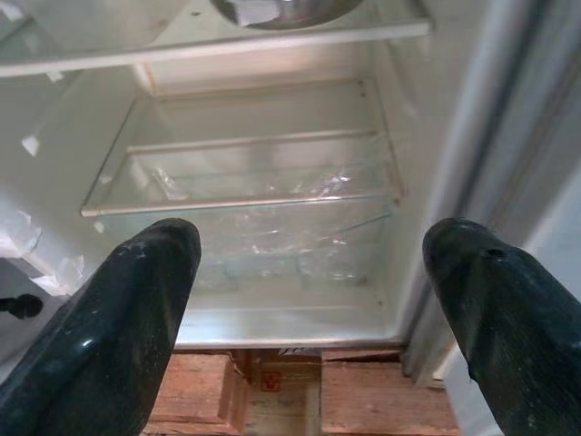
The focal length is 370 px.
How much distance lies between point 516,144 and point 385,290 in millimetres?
347

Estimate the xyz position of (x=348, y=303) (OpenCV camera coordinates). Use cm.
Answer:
(8.4, 13.0, 55.8)

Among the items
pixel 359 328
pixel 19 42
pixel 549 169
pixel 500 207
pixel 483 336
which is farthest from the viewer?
pixel 359 328

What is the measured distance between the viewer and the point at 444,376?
1.571 ft

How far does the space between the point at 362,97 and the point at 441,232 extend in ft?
1.595

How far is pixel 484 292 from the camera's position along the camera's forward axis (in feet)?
0.240

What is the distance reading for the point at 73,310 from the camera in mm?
60

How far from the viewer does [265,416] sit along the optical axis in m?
0.693

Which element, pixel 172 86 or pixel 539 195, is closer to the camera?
pixel 539 195

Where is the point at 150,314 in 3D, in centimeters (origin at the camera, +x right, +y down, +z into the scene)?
(-2.6, 1.8, 6.8)

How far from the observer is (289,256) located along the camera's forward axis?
51.6 cm

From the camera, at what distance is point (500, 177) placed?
0.763 feet

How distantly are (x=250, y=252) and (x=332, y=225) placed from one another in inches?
5.12

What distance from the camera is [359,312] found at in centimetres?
54.9

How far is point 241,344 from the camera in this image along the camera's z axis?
561 mm

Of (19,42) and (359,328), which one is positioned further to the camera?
(359,328)

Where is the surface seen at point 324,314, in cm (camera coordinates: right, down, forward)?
(4.8, 14.6, 55.6)

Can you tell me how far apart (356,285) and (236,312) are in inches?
7.61

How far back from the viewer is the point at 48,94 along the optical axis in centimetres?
39.7

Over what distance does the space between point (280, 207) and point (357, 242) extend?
118 mm

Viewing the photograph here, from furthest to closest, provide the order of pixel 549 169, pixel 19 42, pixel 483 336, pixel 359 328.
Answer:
pixel 359 328 → pixel 19 42 → pixel 549 169 → pixel 483 336

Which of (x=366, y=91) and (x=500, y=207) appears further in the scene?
(x=366, y=91)

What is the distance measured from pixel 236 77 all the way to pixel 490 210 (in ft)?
1.565
